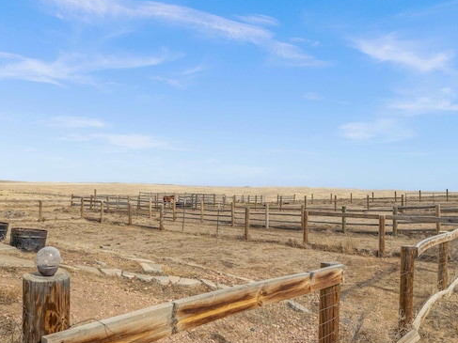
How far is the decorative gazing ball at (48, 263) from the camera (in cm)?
164.6
